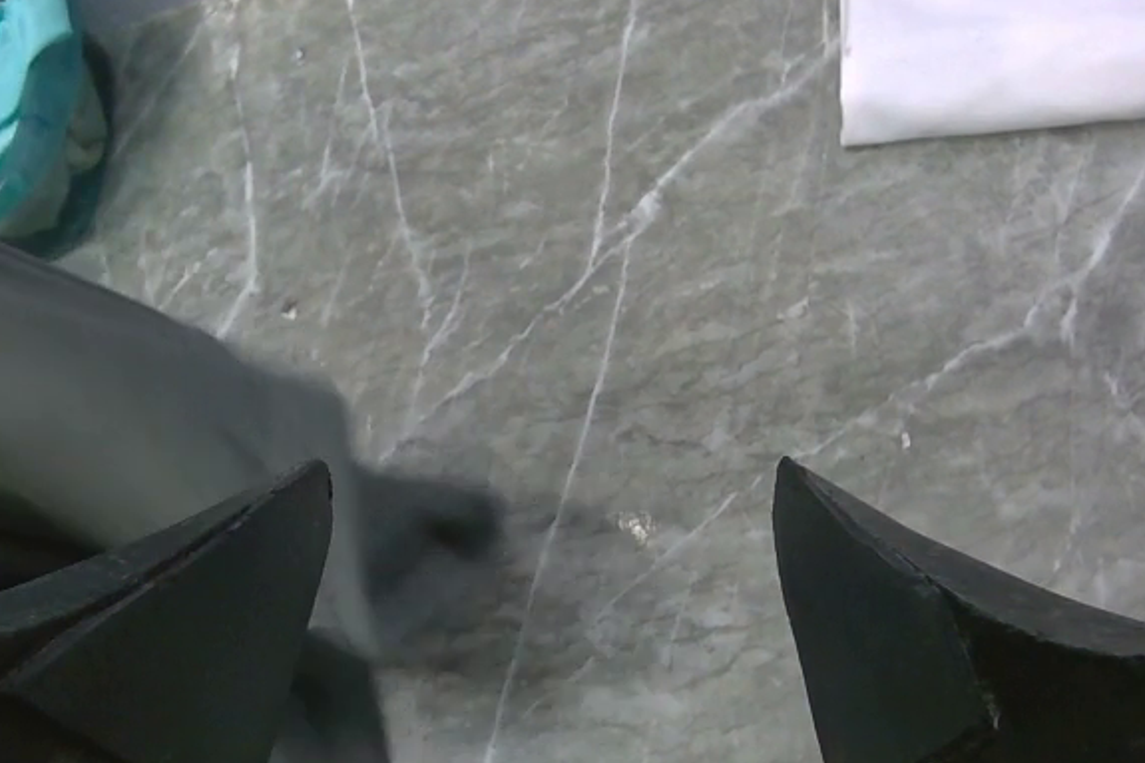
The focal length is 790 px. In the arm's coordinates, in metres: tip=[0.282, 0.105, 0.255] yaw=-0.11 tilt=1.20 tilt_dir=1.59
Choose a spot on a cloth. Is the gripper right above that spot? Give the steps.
Cloth: at (986, 22)
Going straight down, the gripper lands at: (731, 575)
Gap right in the picture ~ 0.144 m
Gap up in the picture ~ 0.261 m
Picture right, in the arm's axes = (cos(yaw), sin(yaw)) = (cos(-0.11), sin(-0.11)) = (0.994, -0.110)
Picture up, in the arm's axes = (-sin(yaw), cos(yaw)) = (0.110, 0.994)
Move = gap right * picture right + gap up * picture up = 0.144 * (0.994, -0.110) + 0.261 * (0.110, 0.994) = (0.172, 0.244) m
New position = tip + move = (0.282, 0.105) + (0.172, 0.244) = (0.454, 0.349) m
Distance to move = sqrt(0.172**2 + 0.244**2) = 0.299 m
Lined up (within 0.02 m)? 0.299 >= 0.02, so no
